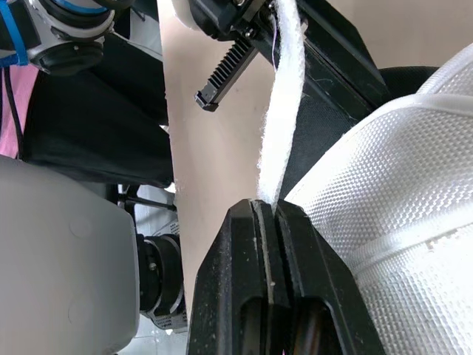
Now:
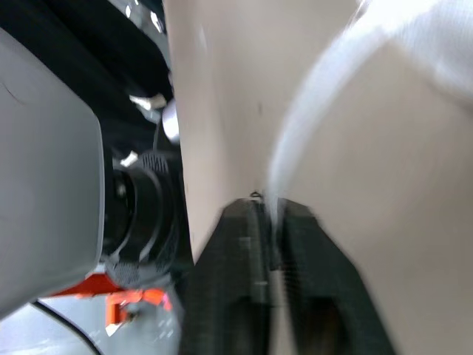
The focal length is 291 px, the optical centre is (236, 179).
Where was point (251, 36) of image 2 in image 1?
[221, 184]
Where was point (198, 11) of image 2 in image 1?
[189, 146]
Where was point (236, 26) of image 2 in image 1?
[212, 172]
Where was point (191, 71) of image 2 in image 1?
[185, 198]
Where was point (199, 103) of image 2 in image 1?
[191, 229]
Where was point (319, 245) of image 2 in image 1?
on the gripper
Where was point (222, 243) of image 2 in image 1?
on the gripper
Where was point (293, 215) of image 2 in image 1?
on the gripper
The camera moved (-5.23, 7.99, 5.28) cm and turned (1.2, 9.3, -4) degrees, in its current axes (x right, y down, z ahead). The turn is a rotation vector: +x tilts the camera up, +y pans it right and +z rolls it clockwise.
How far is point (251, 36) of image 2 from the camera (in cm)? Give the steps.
Match in image 1: (221, 184)
Lens distortion: small
Corrected for the turn = (221, 184) rotated by (-1.2, -9.3, 4) degrees = (172, 188)
Shift in y = 188 - 36 = 152 px
Pixels from centre = 188 - 179 = 9 px
Depth = (focal length * move down - pixels from centre * move ahead) / shift = (291 * 7.99 - 9 * 5.28) / 152 = (2325.09 - 47.52) / 152 = 2277.57 / 152 = 15.0 cm
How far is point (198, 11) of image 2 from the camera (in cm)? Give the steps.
Match in image 1: (189, 146)
Lens distortion: small
Corrected for the turn = (189, 146) rotated by (-1.2, -9.3, 4) degrees = (141, 146)
Shift in y = 146 - 11 = 135 px
Pixels from centre = 146 - 179 = -33 px
Depth = (focal length * move down - pixels from centre * move ahead) / shift = (291 * 7.99 - (-33) * 5.28) / 135 = (2325.09 - (-174.24)) / 135 = 2499.33 / 135 = 18.5 cm
